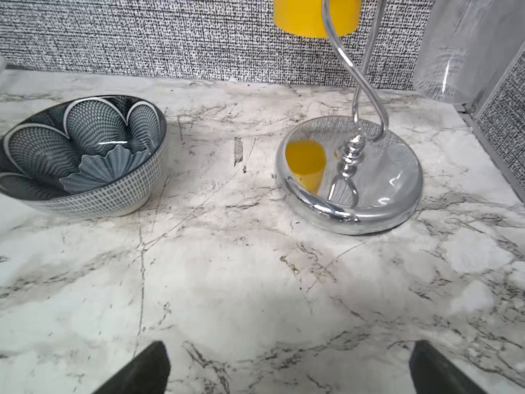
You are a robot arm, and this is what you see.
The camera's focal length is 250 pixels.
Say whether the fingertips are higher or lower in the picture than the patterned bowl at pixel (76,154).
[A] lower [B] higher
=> A
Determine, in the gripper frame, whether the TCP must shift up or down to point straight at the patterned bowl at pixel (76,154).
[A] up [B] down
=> A
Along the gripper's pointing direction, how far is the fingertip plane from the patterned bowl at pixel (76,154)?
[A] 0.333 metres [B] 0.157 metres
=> B
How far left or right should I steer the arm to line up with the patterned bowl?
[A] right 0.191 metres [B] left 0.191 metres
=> B
